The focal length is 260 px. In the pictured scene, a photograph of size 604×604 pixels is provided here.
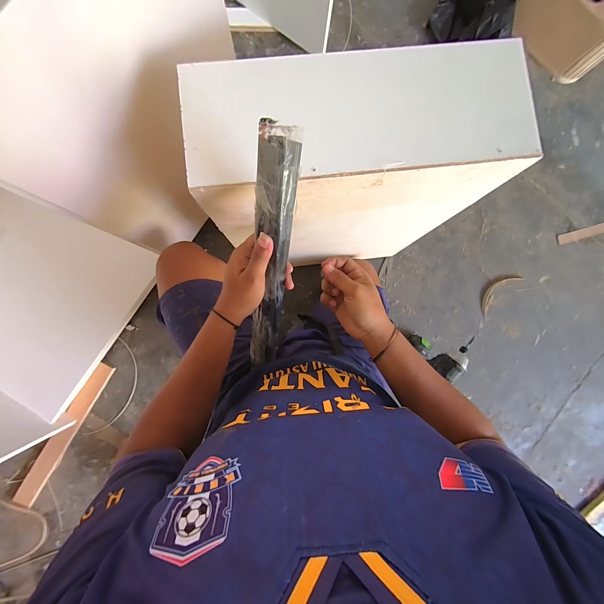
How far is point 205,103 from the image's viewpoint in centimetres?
33.0

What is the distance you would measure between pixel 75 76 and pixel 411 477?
0.520 meters

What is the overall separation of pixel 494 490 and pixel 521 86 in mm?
462

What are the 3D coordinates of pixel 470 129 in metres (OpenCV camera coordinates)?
(0.235, -0.240, 0.366)

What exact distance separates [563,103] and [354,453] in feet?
4.530

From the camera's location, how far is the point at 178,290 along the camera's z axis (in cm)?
50.3

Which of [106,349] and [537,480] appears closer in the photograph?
[537,480]

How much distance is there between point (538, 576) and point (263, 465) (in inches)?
6.98

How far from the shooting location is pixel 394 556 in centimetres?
15.0

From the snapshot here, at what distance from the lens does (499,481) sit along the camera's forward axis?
21.1 cm

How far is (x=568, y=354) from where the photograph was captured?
89.8 centimetres

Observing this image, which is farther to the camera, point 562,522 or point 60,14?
point 60,14

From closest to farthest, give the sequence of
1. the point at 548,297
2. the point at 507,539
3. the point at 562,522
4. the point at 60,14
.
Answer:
the point at 507,539
the point at 562,522
the point at 60,14
the point at 548,297

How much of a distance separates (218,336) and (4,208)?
882 millimetres

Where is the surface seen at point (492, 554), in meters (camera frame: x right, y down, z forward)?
(0.113, 0.149, 0.155)

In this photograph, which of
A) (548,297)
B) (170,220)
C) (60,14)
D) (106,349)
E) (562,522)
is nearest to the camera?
(562,522)

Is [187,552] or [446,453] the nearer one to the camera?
[187,552]

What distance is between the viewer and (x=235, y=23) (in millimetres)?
831

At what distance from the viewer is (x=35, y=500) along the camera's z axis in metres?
0.774

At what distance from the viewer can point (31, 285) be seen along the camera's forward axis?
77.3 cm

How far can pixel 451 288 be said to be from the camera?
0.886m

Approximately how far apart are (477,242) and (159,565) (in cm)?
104.7

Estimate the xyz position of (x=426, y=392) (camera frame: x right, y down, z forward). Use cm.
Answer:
(17.4, 12.6, 36.5)
